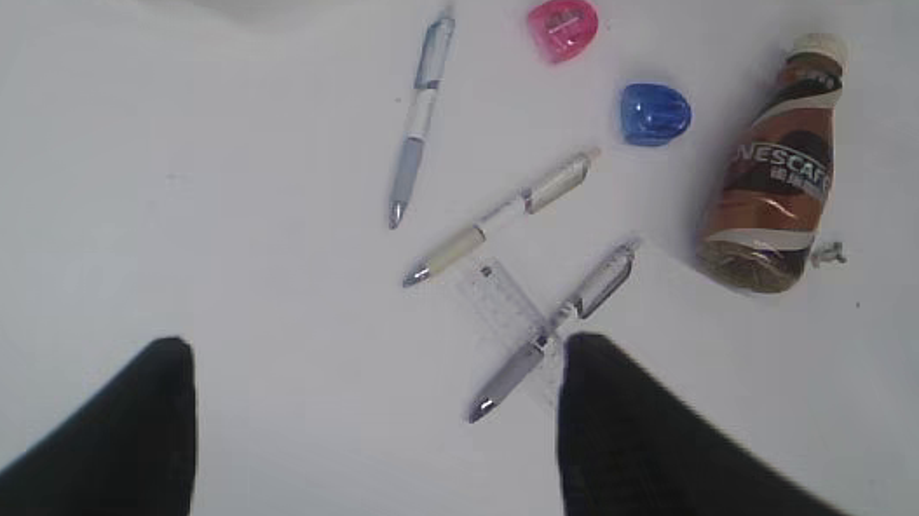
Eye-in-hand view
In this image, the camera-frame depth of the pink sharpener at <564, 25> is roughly 53.0 cm.
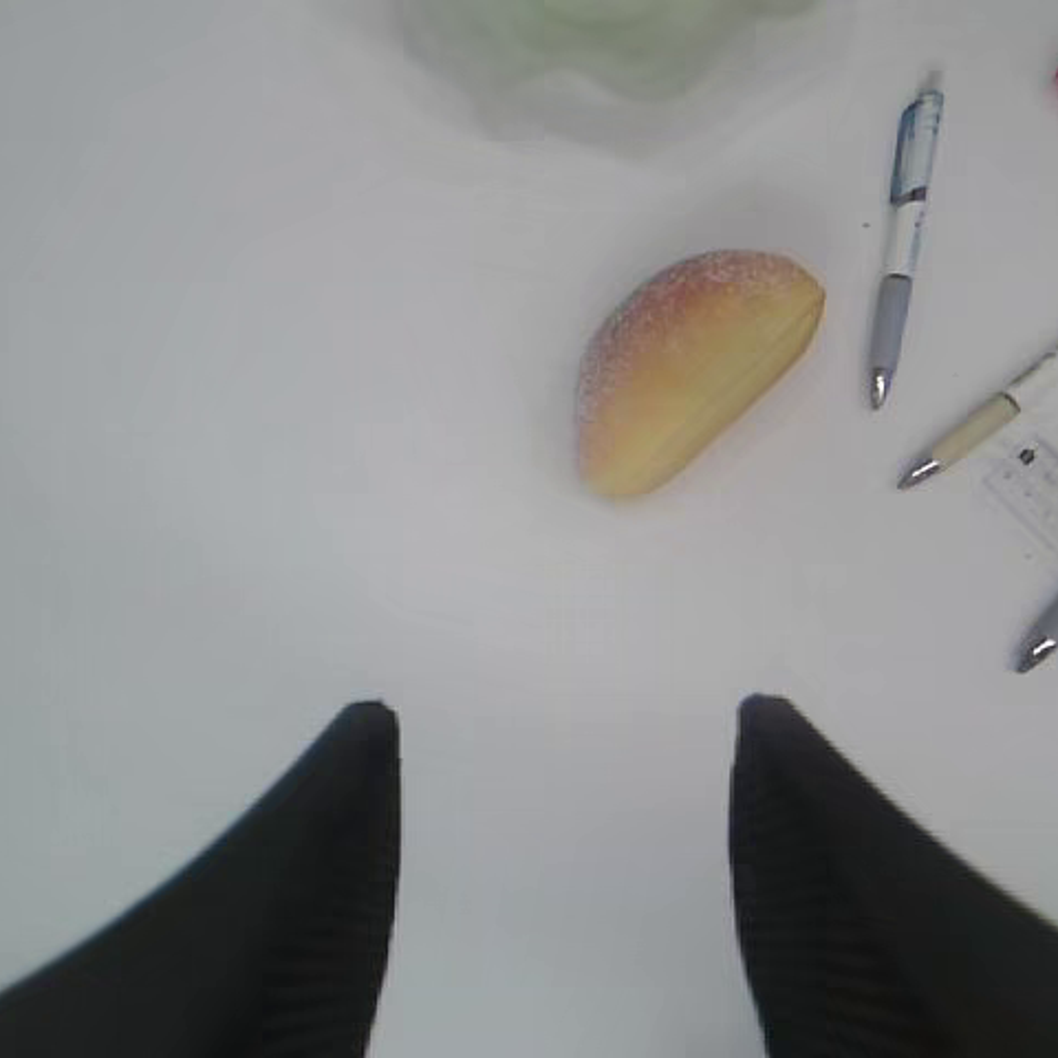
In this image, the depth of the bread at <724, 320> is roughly 39.2 cm.
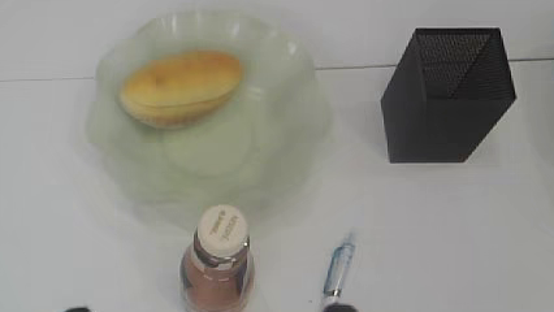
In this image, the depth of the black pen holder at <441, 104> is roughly 51.2 cm.
